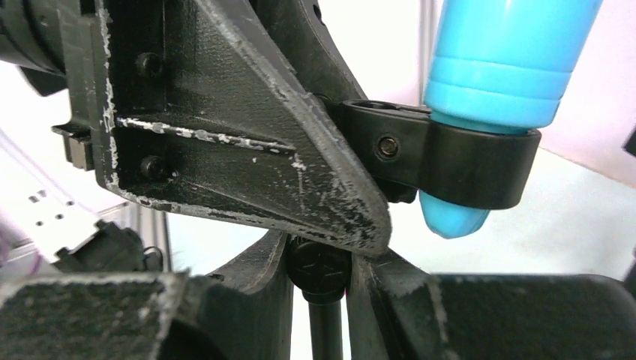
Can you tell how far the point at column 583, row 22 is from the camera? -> 67 millimetres
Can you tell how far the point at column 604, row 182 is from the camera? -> 525 millimetres
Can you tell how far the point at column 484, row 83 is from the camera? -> 72 millimetres
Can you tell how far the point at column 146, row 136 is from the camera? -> 95 millimetres
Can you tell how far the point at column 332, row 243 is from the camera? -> 88 millimetres
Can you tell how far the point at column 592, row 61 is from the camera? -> 517 millimetres
